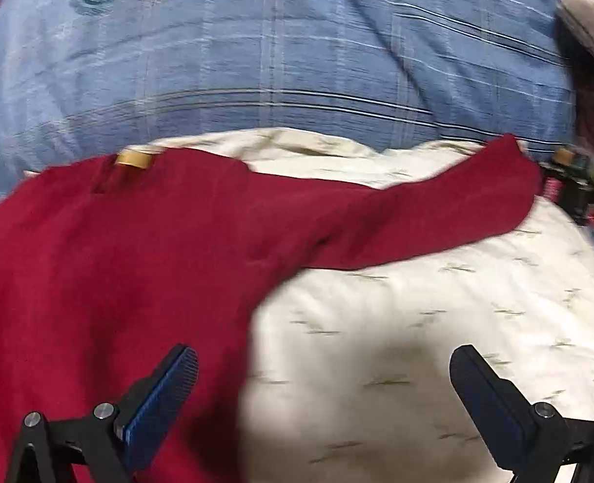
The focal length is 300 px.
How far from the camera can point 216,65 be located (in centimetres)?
29.6

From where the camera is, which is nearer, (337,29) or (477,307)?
(477,307)

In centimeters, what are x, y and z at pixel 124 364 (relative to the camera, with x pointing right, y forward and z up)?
(-10.3, 14.4, -7.0)

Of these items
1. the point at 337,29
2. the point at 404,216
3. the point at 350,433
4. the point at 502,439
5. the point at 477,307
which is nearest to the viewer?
the point at 502,439

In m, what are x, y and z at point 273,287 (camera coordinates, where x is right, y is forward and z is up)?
(-0.015, 0.186, -0.029)

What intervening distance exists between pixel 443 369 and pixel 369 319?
55mm

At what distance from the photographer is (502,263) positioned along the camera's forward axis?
0.648 ft

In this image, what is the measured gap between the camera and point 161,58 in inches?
11.40

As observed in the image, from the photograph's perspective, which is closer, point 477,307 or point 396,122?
point 477,307

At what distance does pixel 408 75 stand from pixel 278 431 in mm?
352

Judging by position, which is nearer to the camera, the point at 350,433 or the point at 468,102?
the point at 350,433

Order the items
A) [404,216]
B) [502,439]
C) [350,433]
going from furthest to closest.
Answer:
[404,216]
[350,433]
[502,439]

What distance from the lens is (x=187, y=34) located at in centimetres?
28.0

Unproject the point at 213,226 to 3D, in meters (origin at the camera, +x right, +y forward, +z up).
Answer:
(-0.064, 0.223, 0.011)

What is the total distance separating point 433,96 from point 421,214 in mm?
173

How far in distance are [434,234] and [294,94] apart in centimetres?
21.7

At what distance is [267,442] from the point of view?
4.77 inches

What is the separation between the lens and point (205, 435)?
12.2 cm

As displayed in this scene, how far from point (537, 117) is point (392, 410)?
43.1 cm

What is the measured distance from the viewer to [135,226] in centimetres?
22.3

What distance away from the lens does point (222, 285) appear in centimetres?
18.3

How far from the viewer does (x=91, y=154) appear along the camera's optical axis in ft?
1.085

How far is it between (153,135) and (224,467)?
35.3 centimetres
